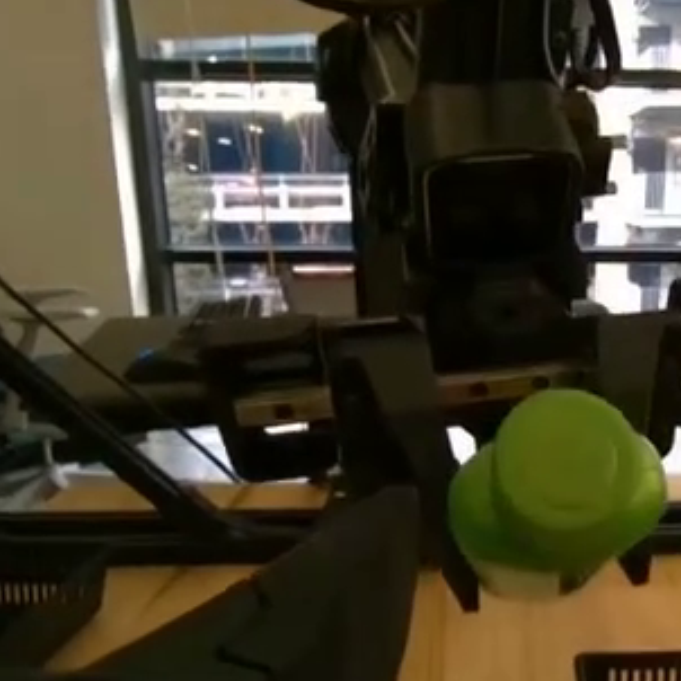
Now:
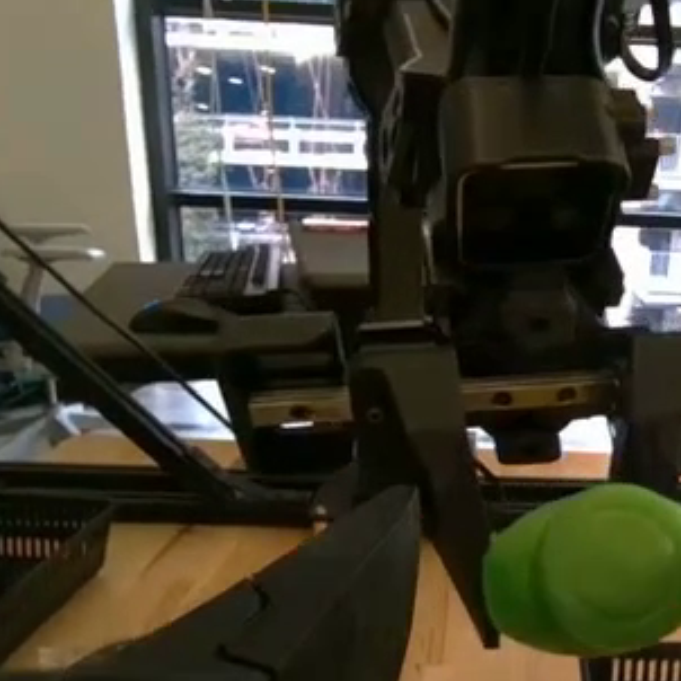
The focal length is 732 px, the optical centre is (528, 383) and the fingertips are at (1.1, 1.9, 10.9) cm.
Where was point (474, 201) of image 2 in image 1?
[440, 199]
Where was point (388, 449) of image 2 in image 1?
[367, 437]
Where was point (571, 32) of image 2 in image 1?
[523, 45]
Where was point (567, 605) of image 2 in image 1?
[533, 517]
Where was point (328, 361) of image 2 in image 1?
[309, 362]
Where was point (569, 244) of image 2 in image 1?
[533, 242]
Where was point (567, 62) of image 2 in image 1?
[520, 69]
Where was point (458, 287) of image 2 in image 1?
[430, 282]
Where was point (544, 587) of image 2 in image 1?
[503, 516]
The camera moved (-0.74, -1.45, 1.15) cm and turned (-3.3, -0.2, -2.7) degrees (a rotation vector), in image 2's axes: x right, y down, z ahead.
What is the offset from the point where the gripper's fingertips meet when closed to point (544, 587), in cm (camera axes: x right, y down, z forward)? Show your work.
Match in image 1: (503, 516)
Lens distortion: small
With the camera's turn undone = (503, 516) rotated by (3.3, 0.2, 2.7) degrees = (501, 472)
Parallax in y = 472 − 587 = -115 px
Pixels from centre = 472 − 383 = 89 px
Depth = (focal length × move down − pixels from centre × move ahead) / parallax = (732 × (-1.45) − 89 × 1.15) / (-115) = (-1061.4 − 102.35) / (-115) = -1163.75 / (-115) = 10.1 cm
Right of the camera = (x − centre x) × depth / focal length = (544 − 528) × 10.1 / 732 = 0.2 cm
Down from the camera = (y − centre y) × depth / focal length = (587 − 383) × 10.1 / 732 = 2.8 cm
From the fingertips = (right, down, depth) − fingertips = (0.2, 2.8, 10.1) − (1.1, 1.9, 10.9) = (-0.9, 0.9, -0.8) cm
Would closing now pinch that exact spot? yes
